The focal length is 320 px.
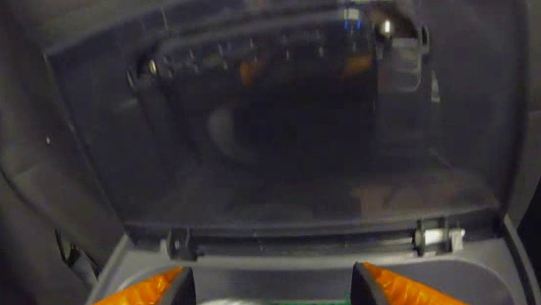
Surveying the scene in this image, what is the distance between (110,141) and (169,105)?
0.081 meters

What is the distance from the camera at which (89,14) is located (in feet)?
1.851

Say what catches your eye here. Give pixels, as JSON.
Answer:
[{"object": "washing machine", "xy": [315, 271]}, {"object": "lid", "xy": [285, 103]}]

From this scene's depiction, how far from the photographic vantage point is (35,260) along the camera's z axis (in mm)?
811

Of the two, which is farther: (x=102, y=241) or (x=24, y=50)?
(x=102, y=241)

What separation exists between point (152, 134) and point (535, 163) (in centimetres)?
87.6

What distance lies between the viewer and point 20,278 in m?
0.730

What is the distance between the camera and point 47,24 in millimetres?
579

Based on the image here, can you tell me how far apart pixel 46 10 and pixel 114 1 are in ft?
0.695

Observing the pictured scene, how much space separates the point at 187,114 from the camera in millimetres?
299

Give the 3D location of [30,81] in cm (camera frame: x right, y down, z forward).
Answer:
(-64.2, -21.4, 66.9)

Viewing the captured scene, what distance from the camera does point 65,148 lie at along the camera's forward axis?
30.10 inches

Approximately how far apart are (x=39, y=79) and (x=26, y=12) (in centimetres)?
21.4

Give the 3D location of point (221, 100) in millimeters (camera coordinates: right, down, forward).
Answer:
(-46, -55, 295)

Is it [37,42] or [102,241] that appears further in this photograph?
[102,241]

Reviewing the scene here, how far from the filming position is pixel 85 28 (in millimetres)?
583

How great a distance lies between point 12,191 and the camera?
28.73 inches
